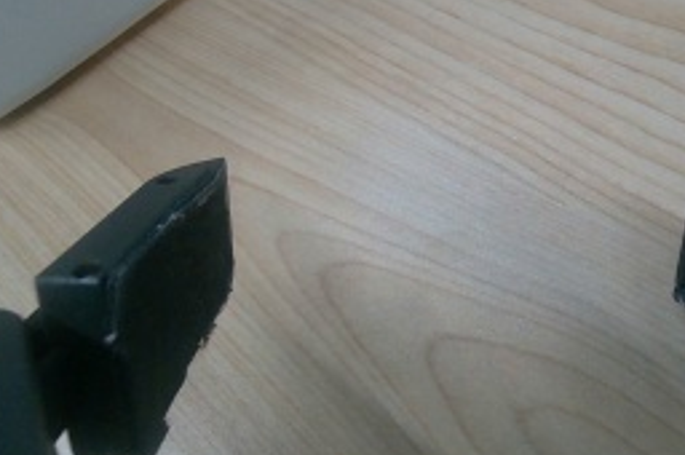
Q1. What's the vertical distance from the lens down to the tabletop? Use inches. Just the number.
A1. 4.6

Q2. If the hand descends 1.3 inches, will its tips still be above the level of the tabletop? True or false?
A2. false

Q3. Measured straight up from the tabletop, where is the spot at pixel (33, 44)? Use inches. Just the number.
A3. 0.8

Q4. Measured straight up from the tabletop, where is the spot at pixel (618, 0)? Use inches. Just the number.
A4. 0.0

